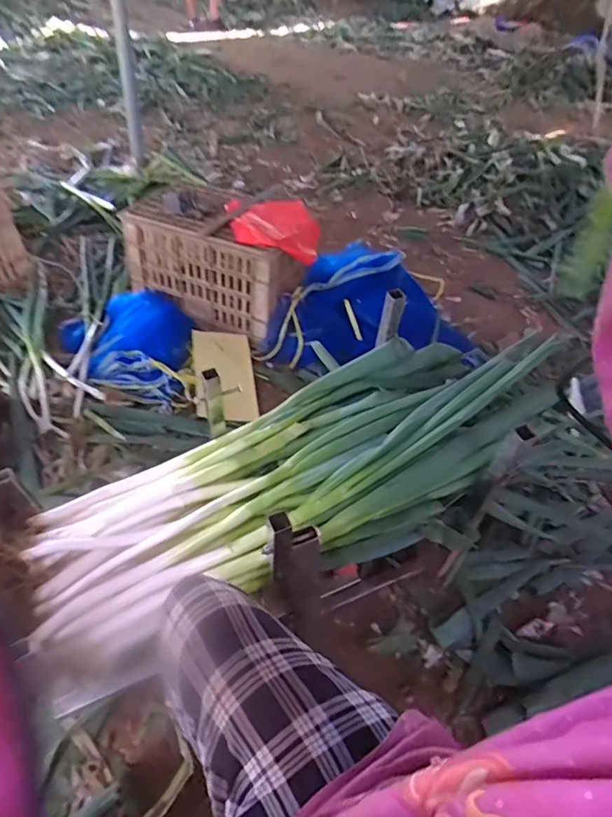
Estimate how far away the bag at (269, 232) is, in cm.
138.1
